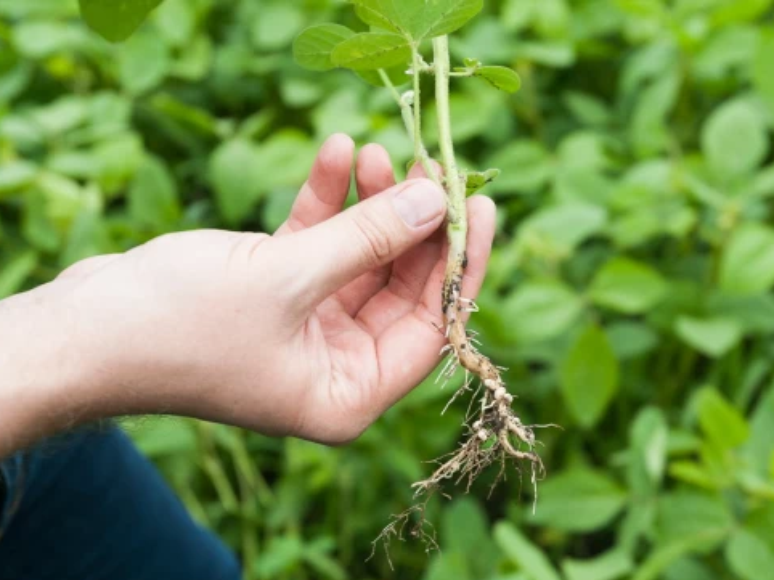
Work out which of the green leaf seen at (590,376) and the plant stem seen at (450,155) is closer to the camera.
the plant stem
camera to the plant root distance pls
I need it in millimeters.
665 mm
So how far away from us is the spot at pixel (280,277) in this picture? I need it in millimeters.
632 mm
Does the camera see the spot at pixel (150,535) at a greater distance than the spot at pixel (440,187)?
yes
